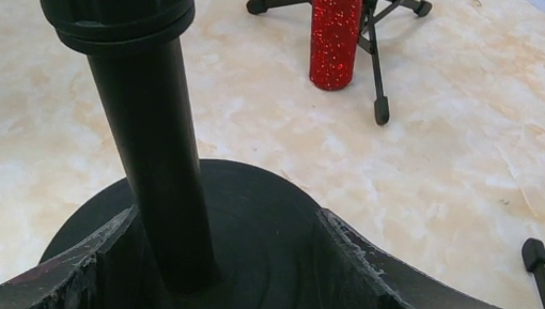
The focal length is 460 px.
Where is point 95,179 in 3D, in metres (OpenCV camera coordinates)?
(-0.130, 0.018, 0.330)

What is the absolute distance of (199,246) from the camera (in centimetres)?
12.5

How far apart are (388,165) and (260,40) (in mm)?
183

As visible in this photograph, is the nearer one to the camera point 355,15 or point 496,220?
point 496,220

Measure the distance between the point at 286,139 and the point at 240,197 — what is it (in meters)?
0.217

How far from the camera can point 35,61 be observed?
40.6 cm

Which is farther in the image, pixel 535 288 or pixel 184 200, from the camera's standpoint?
pixel 535 288

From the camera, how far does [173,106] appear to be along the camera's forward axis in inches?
3.82

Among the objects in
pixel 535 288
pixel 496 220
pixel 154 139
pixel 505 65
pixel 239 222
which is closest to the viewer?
pixel 154 139

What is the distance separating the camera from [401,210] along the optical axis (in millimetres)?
341

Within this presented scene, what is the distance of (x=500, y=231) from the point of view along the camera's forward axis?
1.111ft

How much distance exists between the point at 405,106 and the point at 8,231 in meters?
0.331

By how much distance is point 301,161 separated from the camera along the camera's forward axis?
0.362 metres

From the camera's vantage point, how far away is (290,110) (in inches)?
15.67

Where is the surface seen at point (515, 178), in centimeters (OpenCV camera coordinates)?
(19.0, 1.9, 37.4)

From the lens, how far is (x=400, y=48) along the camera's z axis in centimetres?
47.3

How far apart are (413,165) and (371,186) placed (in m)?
0.044

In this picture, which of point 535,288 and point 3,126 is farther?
point 3,126

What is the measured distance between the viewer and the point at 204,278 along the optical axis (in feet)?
0.437

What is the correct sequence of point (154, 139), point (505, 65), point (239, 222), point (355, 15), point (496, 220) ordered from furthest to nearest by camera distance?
point (505, 65)
point (355, 15)
point (496, 220)
point (239, 222)
point (154, 139)

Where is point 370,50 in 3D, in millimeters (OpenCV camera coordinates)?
(84, -90, 410)

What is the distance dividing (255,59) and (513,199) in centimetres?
24.6

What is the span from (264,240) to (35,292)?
0.265 feet
